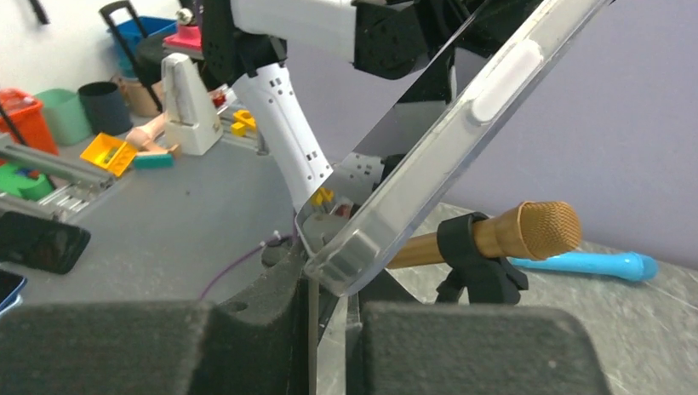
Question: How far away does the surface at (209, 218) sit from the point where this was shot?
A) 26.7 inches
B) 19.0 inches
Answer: A

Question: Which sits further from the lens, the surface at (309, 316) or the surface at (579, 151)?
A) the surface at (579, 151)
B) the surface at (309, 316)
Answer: A

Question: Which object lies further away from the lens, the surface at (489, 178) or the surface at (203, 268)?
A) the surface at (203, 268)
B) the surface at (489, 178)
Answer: B

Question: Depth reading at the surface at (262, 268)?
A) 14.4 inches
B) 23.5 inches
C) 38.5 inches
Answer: B

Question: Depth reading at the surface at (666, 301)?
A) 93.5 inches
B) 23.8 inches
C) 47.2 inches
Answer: B

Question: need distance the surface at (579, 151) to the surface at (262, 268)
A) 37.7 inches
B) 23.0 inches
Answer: B

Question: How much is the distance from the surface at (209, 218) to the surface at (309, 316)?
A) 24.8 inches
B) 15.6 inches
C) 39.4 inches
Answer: A

